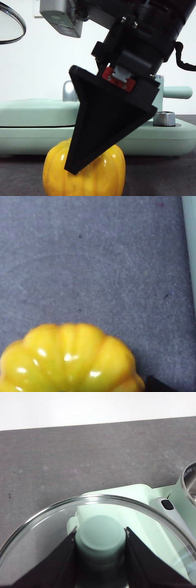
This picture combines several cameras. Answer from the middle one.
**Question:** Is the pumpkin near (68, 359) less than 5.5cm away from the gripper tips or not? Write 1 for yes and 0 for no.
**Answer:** 1

